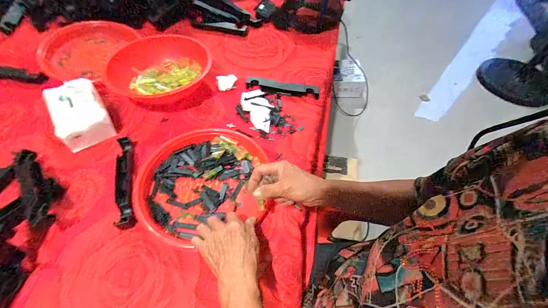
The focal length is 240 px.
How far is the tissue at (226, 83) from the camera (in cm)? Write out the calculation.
Endpoints: (216, 78), (237, 78)
Actual size ≈ 5.7 cm
Size in the image = 237 - 216 = 21 px
Distance = focal length * actual size / size in the image = 240 * 5.7 / 21 = 65.1 cm
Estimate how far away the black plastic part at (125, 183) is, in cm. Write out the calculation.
Endpoints: (125, 136), (125, 229)
Actual size ≈ 17.9 cm
Size in the image = 229 - 136 = 93 px
Distance = focal length * actual size / size in the image = 240 * 17.9 / 93 = 46.2 cm
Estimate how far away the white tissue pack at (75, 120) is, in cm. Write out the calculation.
Endpoints: (65, 82), (92, 146)
Actual size ≈ 15.4 cm
Size in the image = sqrt((92 - 65)^2 + (146 - 82)^2) = 69 px
Distance = focal length * actual size / size in the image = 240 * 15.4 / 69 = 53.6 cm
